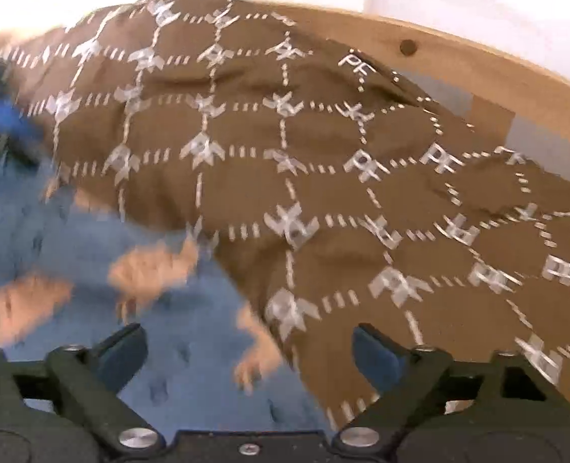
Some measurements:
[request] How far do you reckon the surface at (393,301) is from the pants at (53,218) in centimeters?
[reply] About 25.7 cm.
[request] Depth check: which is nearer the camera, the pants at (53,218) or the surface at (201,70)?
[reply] Going with the pants at (53,218).
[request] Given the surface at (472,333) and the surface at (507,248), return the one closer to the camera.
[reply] The surface at (472,333), it seems.
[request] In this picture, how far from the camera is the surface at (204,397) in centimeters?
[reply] I'd say 19.0 cm.
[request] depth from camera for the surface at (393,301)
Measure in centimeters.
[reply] Maybe 22.3 cm.
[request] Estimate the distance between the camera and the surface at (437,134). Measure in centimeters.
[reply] Close to 32.6 cm.
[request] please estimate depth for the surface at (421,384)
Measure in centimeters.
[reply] Approximately 7.5 cm.
